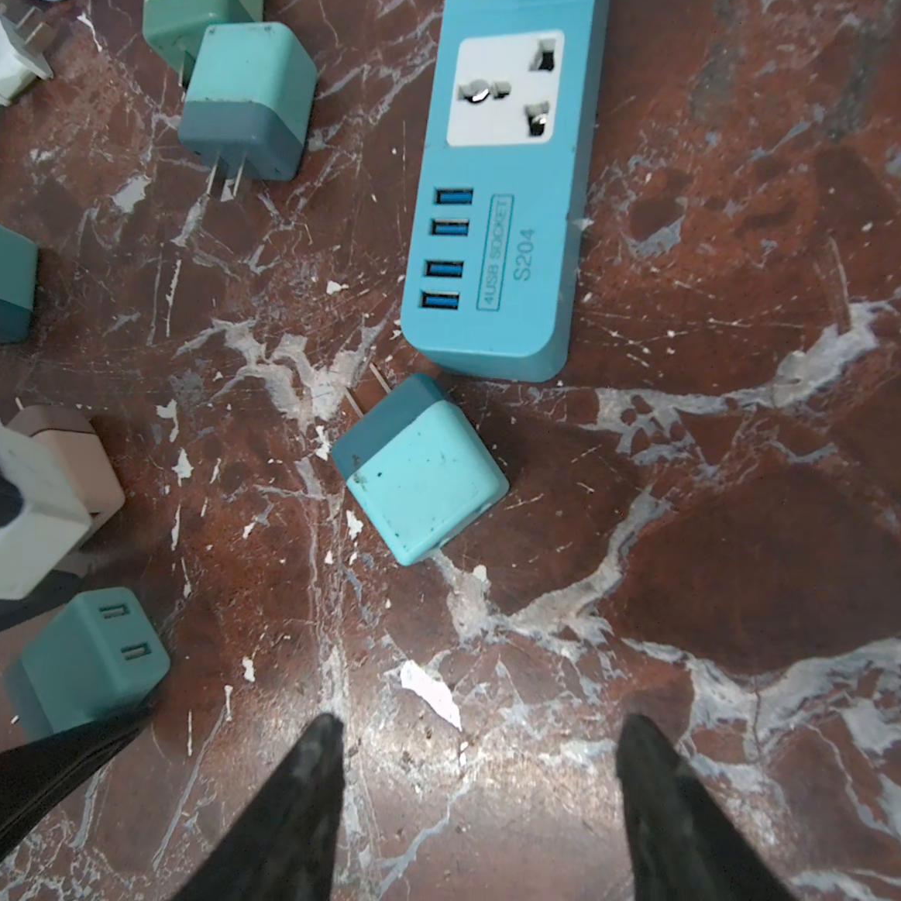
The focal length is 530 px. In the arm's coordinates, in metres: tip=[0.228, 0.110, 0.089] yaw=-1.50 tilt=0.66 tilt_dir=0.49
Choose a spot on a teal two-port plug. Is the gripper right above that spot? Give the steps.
Teal two-port plug: at (413, 460)
Where the gripper would land: (543, 634)
Offset right in the image: about -0.034 m
Offset up in the image: about 0.053 m
Image right, in the arm's axes = (cos(yaw), sin(yaw)) = (cos(-1.50), sin(-1.50)) = (0.071, -0.997)
Image up, in the arm's axes = (-sin(yaw), cos(yaw)) = (0.997, 0.071)
Move = offset right * image right + offset up * image up = -0.034 * (0.071, -0.997) + 0.053 * (0.997, 0.071) = (0.050, 0.038) m
Goal = tip + move = (0.228, 0.110) + (0.050, 0.038) = (0.278, 0.148) m
Distance to move = sqrt(0.050^2 + 0.038^2) = 0.063 m
Lined up (within 0.02 m)? 0.063 >= 0.02, so no
